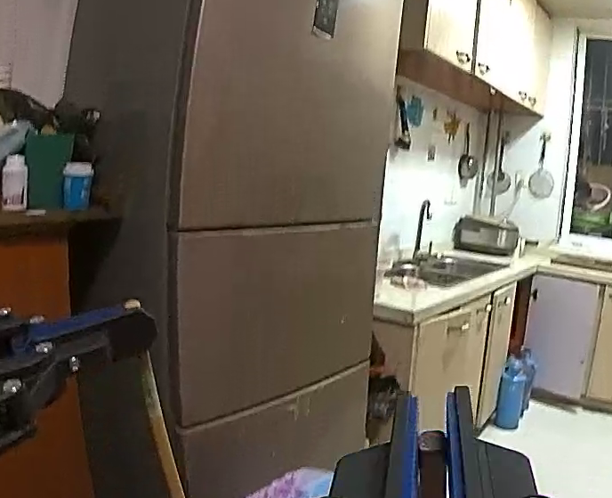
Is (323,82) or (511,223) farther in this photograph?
(511,223)

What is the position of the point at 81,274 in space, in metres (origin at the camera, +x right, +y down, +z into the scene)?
(-0.518, 0.055, 1.181)

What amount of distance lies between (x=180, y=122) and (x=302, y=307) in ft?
1.517

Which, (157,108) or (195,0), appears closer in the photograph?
(195,0)

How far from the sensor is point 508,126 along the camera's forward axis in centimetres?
327.1

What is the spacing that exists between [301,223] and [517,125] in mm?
2631

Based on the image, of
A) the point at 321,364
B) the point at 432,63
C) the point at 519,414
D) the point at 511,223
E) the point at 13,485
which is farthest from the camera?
the point at 511,223

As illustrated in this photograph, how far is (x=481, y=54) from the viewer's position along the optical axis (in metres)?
2.187

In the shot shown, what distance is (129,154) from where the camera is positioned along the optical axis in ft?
3.301

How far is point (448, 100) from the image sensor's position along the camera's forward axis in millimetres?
2902

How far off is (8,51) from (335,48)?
31.17 inches

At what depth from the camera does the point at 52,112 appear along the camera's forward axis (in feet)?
3.262

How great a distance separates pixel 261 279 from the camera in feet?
3.407

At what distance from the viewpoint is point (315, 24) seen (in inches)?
39.86

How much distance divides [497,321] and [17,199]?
2.075 metres

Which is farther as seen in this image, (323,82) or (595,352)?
(595,352)

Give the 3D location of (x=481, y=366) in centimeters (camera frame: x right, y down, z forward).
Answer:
(75.6, 51.7, 226.9)

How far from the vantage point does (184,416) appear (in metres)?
0.943

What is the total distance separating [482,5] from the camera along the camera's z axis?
2128mm

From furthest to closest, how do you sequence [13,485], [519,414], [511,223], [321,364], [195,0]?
[511,223]
[519,414]
[321,364]
[13,485]
[195,0]

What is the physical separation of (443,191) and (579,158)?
3.289 ft

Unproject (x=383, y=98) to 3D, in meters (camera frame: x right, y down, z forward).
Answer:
(0.171, -0.346, 1.223)

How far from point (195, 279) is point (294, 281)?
24.6cm
